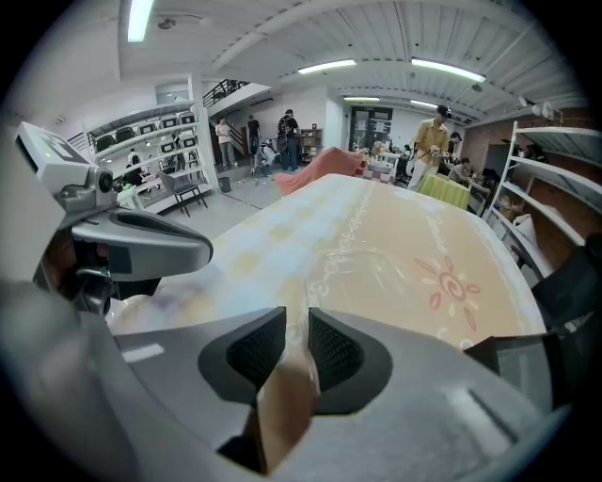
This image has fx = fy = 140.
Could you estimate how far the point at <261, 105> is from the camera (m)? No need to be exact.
The point at <261, 105> sits about 4.35 metres away.
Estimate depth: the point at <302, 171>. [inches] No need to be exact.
The point at <302, 171> sits about 42 inches away.
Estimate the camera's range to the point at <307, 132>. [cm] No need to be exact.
I'd estimate 422 centimetres.
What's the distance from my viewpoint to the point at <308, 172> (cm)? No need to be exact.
Maybe 100 centimetres.
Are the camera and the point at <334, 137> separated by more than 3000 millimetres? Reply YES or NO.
YES
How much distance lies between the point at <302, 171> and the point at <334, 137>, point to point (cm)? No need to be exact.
Around 462 centimetres.
